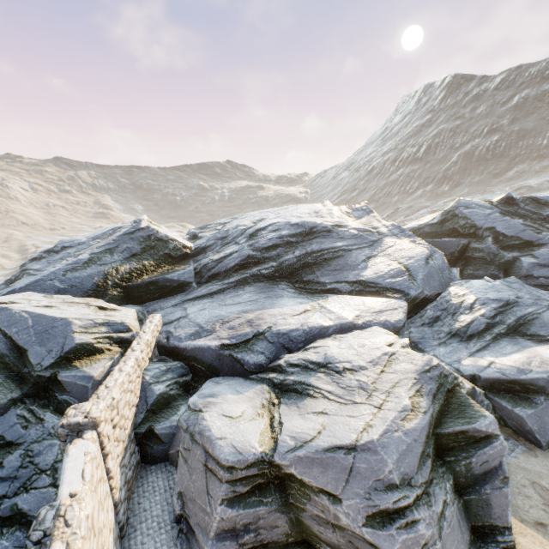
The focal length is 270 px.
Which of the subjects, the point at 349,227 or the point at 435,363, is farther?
the point at 349,227

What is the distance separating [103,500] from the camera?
5.11 meters

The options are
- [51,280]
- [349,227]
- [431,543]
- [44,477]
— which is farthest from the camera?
[349,227]

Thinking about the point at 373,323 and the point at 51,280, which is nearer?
the point at 373,323

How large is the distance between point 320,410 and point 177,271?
10.6m

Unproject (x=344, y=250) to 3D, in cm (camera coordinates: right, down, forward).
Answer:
(378, -128, 1484)

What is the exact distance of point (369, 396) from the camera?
6.11 meters

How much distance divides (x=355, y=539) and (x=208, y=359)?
6223 millimetres

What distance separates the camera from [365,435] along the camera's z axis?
5.15 meters

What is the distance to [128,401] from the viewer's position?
7441mm

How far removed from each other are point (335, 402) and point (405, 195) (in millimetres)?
83140

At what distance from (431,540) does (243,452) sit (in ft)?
11.2

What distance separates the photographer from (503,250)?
15.7 m

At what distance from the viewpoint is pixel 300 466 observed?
512cm

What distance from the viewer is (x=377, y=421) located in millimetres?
5438

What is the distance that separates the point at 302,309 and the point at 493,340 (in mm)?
7200

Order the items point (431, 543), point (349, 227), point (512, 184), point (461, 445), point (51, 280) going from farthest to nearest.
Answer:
point (512, 184) > point (349, 227) > point (51, 280) > point (461, 445) > point (431, 543)

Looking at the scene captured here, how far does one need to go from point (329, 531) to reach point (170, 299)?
11151mm

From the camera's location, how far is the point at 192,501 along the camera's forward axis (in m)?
6.04

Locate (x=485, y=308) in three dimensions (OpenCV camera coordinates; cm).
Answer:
(870, 140, 1134)

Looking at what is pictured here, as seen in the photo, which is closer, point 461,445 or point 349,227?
point 461,445

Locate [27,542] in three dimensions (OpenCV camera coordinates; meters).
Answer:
(-4.78, 5.17, 5.30)

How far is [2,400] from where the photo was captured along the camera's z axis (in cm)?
705
